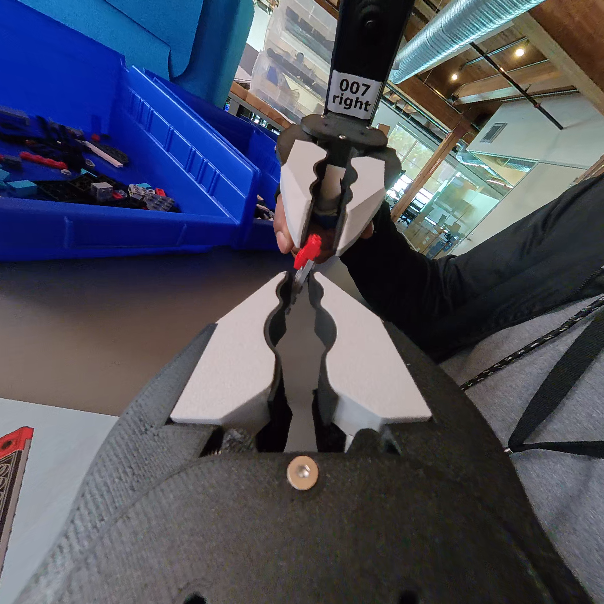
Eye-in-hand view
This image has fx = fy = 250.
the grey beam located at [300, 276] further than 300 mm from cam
No.
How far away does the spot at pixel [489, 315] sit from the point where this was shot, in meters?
Roughly 0.299 m from the viewpoint.
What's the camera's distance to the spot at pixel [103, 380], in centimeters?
The depth is 14.5 cm.
